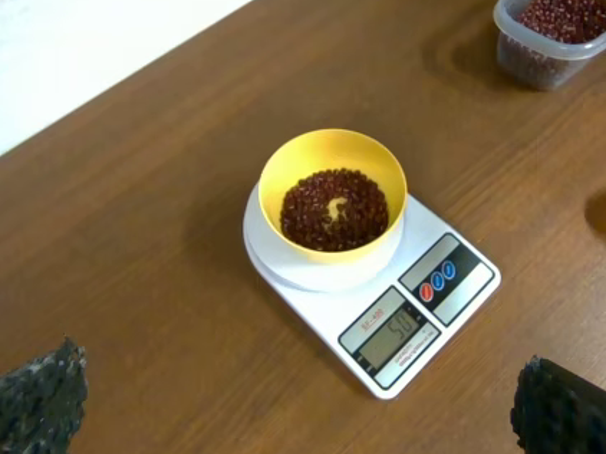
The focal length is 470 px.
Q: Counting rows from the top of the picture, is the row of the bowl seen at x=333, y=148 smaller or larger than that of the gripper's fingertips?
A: smaller
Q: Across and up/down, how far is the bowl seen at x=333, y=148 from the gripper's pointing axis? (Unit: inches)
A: 0.9 inches to the right and 2.3 inches down
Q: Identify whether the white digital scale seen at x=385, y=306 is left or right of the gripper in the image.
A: right
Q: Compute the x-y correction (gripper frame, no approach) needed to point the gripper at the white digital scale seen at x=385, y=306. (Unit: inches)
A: 2.5 inches to the right and 6.6 inches down
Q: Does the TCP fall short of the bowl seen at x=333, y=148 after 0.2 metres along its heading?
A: yep
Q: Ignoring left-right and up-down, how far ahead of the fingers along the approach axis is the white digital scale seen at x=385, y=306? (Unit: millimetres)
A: around 246 millimetres
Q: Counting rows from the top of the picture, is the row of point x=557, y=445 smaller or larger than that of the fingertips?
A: larger
